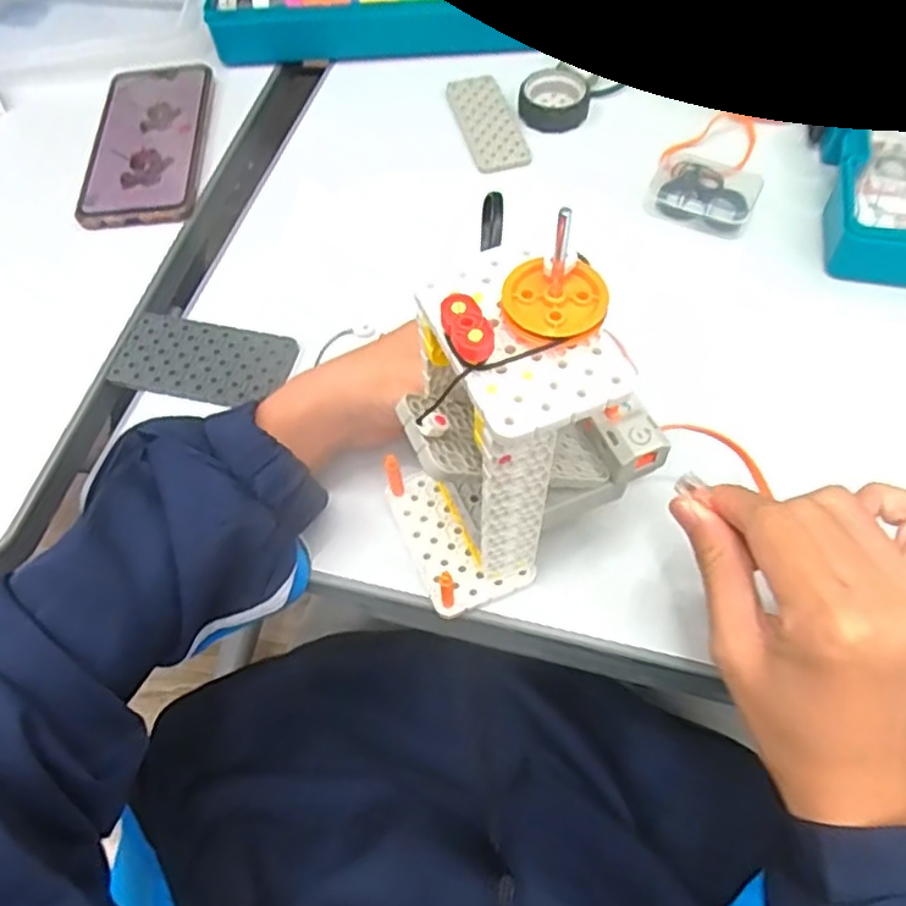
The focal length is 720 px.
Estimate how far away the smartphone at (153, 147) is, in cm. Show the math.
Opposite edges: (159, 68), (132, 226)
True span across the view ≈ 11.2 cm
Apparent span = √((159 - 132)² + (226 - 68)²) = 160 px
Distance = focal length · true span / apparent span = 720 · 11.2 / 160 = 50.4 cm
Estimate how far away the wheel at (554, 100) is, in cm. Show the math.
Opposite edges: (517, 100), (590, 100)
True span across the view ≈ 5.1 cm
Apparent span = 590 - 517 = 73 px
Distance = focal length · true span / apparent span = 720 · 5.1 / 73 = 50.3 cm
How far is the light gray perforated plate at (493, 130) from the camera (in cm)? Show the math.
Opposite edges: (468, 78), (509, 170)
True span across the view ≈ 7.1 cm
Apparent span = √((509 - 468)² + (170 - 78)²) = 101 px
Distance = focal length · true span / apparent span = 720 · 7.1 / 101 = 50.6 cm
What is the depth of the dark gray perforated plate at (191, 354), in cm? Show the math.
Opposite edges: (119, 345), (286, 378)
True span across the view ≈ 9.7 cm
Apparent span = √((286 - 119)² + (378 - 345)²) = 170 px
Distance = focal length · true span / apparent span = 720 · 9.7 / 170 = 41.1 cm
